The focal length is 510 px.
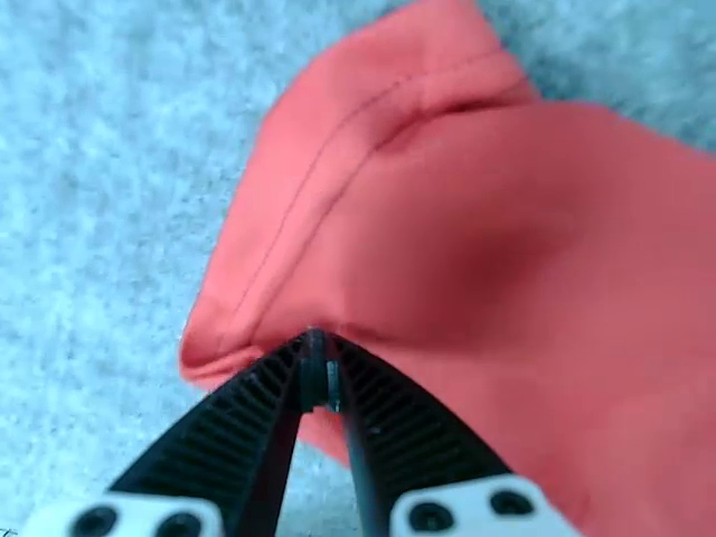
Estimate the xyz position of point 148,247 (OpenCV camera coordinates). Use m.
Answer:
(-0.051, -0.004, 0.131)

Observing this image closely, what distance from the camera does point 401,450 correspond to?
0.290 feet

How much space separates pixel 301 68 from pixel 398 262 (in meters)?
0.050

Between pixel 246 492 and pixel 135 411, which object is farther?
pixel 135 411

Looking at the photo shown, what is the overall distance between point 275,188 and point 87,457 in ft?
0.535

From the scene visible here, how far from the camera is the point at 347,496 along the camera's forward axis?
0.215 metres

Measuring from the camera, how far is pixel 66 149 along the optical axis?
0.114 metres

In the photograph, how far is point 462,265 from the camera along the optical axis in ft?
0.407

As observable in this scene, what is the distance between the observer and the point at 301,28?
92 mm

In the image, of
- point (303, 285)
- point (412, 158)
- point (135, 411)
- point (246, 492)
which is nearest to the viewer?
point (246, 492)

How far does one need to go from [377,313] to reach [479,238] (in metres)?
0.033

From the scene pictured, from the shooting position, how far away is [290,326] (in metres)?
0.137

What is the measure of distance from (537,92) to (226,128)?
0.062 m

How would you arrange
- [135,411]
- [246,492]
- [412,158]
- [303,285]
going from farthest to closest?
[135,411] > [303,285] > [412,158] > [246,492]

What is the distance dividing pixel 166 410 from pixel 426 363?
0.319ft

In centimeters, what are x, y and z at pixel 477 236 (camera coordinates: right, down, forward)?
(3.1, -0.6, 11.8)

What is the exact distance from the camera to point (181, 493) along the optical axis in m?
0.080

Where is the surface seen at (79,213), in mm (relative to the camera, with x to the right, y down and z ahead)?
(-65, -12, 126)

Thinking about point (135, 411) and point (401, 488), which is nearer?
point (401, 488)

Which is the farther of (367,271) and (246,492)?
(367,271)

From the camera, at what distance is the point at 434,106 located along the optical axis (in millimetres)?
100

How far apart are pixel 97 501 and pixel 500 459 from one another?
6.3 centimetres

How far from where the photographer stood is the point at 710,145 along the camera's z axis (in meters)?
0.102
